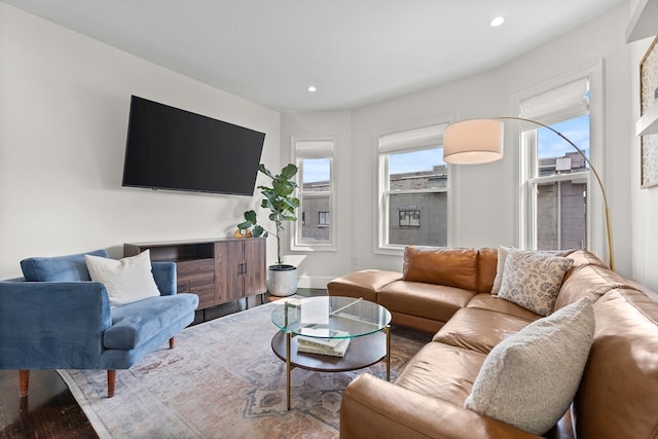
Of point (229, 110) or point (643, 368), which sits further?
point (229, 110)

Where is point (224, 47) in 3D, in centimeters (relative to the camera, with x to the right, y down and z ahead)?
(-103, -170, 289)

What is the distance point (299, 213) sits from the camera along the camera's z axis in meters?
4.71

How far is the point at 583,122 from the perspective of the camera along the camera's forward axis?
263 cm

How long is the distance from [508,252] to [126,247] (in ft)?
11.5

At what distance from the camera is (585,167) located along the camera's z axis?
2635mm

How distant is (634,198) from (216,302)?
387 centimetres

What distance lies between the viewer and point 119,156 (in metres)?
2.99

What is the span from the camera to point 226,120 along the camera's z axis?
13.0ft

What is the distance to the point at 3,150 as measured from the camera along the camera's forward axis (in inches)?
91.8

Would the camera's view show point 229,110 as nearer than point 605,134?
No

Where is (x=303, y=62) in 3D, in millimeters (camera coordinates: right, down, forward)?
(-271, -1695, 3156)

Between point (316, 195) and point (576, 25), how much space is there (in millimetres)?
3426

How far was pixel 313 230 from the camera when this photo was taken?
470 cm

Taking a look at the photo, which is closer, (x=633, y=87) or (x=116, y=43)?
(x=633, y=87)

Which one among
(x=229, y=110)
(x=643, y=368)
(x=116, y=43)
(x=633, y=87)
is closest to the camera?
(x=643, y=368)

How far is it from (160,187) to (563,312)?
338cm

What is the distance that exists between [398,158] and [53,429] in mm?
4110

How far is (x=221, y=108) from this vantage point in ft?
12.7

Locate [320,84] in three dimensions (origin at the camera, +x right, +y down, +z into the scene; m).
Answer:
(-0.11, -1.68, 3.66)

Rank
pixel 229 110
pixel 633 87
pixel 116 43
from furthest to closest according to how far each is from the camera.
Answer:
1. pixel 229 110
2. pixel 116 43
3. pixel 633 87

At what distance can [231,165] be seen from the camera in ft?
12.1

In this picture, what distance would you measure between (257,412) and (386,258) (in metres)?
2.86
